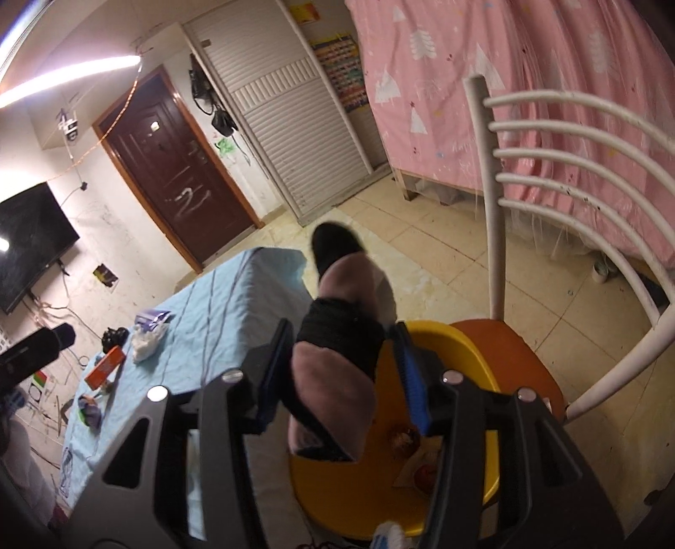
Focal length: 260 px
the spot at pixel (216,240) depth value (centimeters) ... 249
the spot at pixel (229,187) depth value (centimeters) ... 230
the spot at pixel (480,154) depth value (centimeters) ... 29
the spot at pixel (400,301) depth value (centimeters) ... 114
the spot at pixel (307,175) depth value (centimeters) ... 194
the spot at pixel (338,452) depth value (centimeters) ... 7
